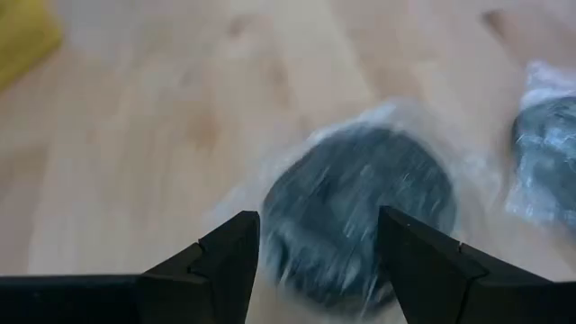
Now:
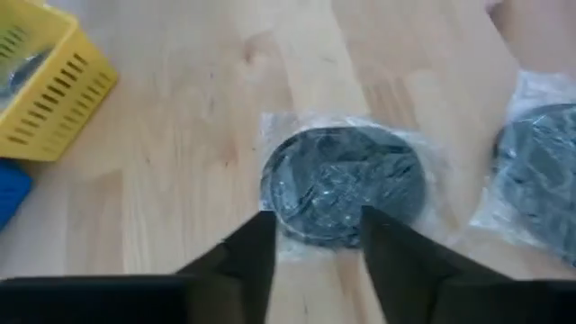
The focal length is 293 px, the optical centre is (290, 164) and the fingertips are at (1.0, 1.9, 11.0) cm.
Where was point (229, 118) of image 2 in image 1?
[206, 93]
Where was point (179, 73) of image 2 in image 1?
[147, 43]
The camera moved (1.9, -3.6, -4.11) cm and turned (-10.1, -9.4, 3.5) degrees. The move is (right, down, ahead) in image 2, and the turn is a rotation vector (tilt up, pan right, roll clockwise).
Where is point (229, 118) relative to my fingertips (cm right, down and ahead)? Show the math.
Match in image 1: (206, 93)
Lens distortion: small
With the camera's turn undone = (206, 93) rotated by (10.1, 9.4, -3.5) degrees = (247, 43)
Shift in y = 43 - 118 = -75 px
Pixels from centre = 43 - 164 = -121 px
Depth = (focal length * move down - pixels from centre * move ahead) / shift = (293 * (-3.6) - (-121) * (-4.11)) / (-75) = (-1054.8 - 497.31) / (-75) = -1552.11 / (-75) = 20.7 cm
Right of the camera = (x - centre x) * depth / focal length = (229 - 290) * 20.7 / 293 = -4.3 cm
Down from the camera = (y - centre y) * depth / focal length = (118 - 164) * 20.7 / 293 = -3.2 cm
From the fingertips = (right, down, depth) - fingertips = (-4.3, -3.2, 20.7) - (1.0, 1.9, 11.0) = (-5.3, -5.1, 9.7) cm
If I closed now, would that point be between the fingertips? no
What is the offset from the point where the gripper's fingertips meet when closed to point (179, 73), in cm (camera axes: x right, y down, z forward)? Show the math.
Match in image 1: (147, 43)
Lens distortion: small
With the camera's turn undone = (147, 43) rotated by (10.1, 9.4, -3.5) degrees = (184, -4)
Shift in y = -4 - 73 = -77 px
Pixels from centre = -4 - 164 = -168 px
Depth = (focal length * move down - pixels from centre * move ahead) / shift = (293 * (-3.6) - (-168) * (-4.11)) / (-77) = (-1054.8 - 690.48) / (-77) = -1745.28 / (-77) = 22.7 cm
Right of the camera = (x - centre x) * depth / focal length = (179 - 290) * 22.7 / 293 = -8.6 cm
Down from the camera = (y - centre y) * depth / focal length = (73 - 164) * 22.7 / 293 = -7.1 cm
From the fingertips = (right, down, depth) - fingertips = (-8.6, -7.1, 22.7) - (1.0, 1.9, 11.0) = (-9.6, -9.0, 11.7) cm
If I closed now, would that point be between the fingertips? no
